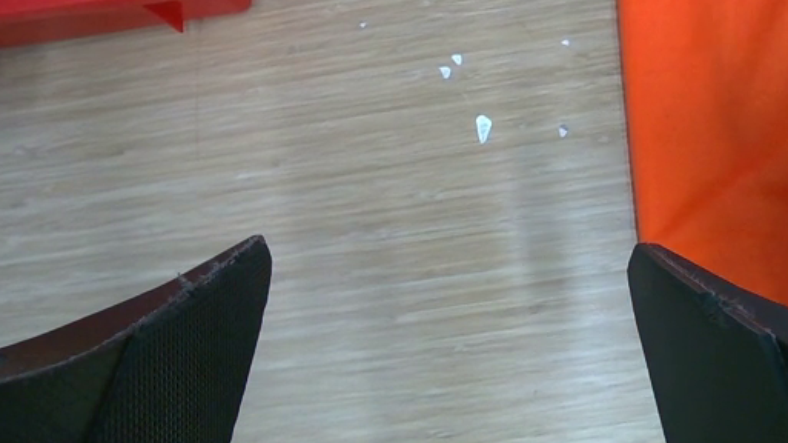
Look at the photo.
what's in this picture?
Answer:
two dark gripper fingers are over a light wood-look surface with a few small pale chips or marks on it, with something bright orange along the right and a red object at the top left.
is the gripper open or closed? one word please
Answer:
open
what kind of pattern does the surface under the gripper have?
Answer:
streaky wood grain
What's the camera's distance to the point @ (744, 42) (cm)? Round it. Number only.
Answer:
35
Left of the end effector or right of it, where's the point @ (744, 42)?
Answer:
right
